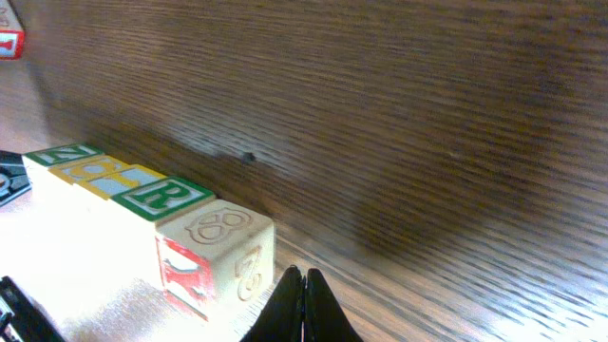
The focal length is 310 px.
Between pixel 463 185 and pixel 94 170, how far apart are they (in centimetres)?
15.7

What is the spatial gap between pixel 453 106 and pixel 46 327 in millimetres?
571

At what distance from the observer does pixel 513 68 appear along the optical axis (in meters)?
0.062

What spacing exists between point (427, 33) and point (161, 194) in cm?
10.9

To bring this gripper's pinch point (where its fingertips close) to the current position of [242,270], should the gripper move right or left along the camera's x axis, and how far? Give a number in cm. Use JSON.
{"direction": "left", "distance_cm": 2.0}

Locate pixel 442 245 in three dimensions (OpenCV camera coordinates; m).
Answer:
(0.037, 0.020, 0.081)

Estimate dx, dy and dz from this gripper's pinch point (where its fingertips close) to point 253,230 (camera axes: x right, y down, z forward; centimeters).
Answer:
(-1.7, -1.4, 1.3)

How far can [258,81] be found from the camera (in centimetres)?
9.9

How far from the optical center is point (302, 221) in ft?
0.349

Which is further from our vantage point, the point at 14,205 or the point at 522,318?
the point at 14,205

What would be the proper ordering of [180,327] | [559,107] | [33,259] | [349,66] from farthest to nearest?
[33,259], [180,327], [349,66], [559,107]

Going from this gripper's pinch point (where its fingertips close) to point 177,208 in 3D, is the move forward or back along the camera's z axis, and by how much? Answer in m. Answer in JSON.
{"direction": "forward", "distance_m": 0.020}

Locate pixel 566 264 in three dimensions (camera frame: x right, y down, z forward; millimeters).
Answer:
(58, 21, 67)

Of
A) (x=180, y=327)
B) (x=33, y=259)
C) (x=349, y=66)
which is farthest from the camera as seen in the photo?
(x=33, y=259)

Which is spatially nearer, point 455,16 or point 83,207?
point 455,16

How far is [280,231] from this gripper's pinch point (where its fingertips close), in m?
0.024

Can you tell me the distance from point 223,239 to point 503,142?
8.3 centimetres

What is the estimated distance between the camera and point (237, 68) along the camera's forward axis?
0.337 ft

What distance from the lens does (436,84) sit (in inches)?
2.80

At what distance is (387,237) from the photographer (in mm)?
90

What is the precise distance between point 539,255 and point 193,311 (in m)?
0.100

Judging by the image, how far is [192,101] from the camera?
0.395 ft

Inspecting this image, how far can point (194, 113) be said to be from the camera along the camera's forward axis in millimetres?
122

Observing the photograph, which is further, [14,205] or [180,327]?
[14,205]

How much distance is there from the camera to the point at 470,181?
2.87 inches

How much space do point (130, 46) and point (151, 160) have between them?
5.2 cm

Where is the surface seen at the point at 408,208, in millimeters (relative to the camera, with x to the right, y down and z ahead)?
(29, 10, 83)
